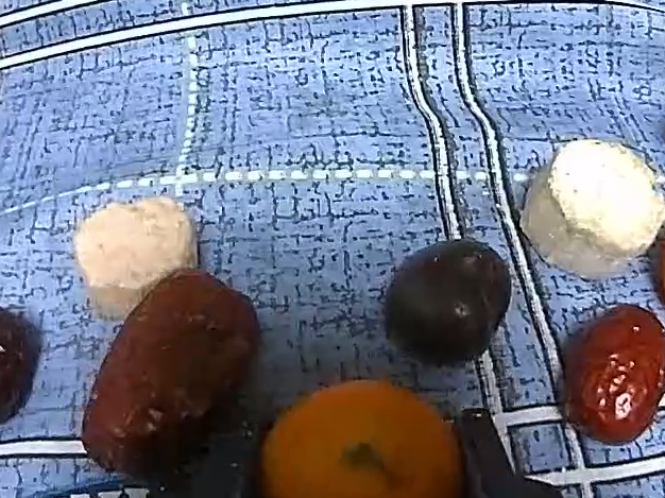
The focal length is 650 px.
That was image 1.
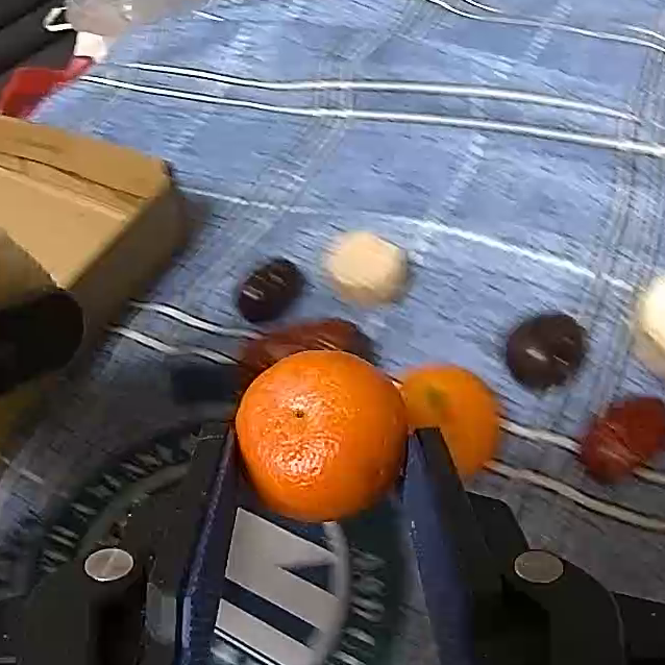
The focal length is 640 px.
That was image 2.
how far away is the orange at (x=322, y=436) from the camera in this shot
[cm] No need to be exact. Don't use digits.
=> eleven centimetres
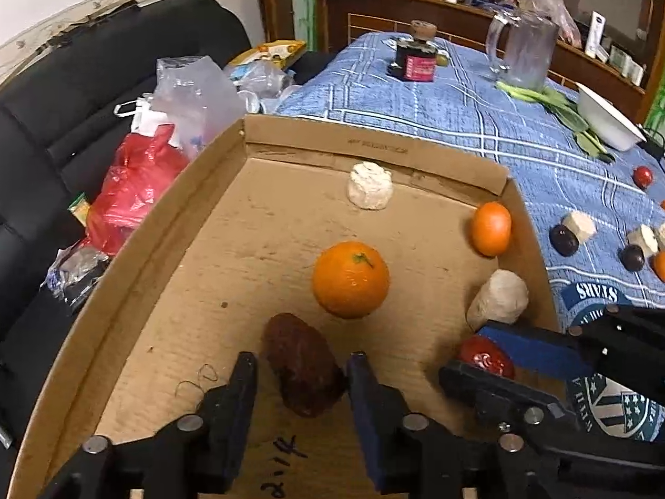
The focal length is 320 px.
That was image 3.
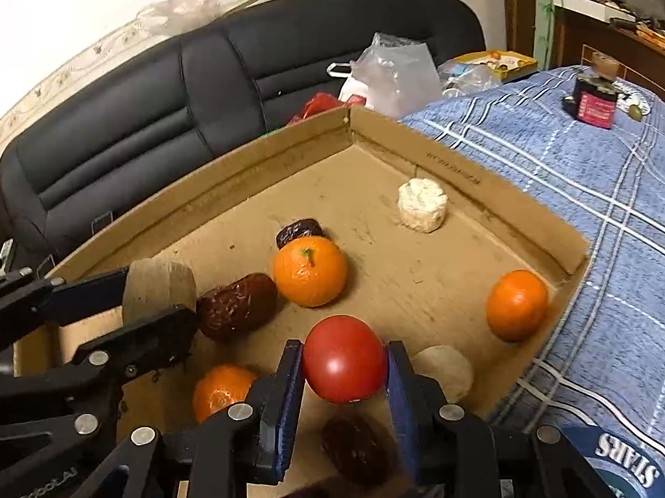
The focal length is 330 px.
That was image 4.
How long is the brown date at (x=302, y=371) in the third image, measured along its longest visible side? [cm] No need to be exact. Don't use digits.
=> four centimetres
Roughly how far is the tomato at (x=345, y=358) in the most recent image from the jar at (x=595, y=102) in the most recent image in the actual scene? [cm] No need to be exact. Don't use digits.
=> thirty-eight centimetres
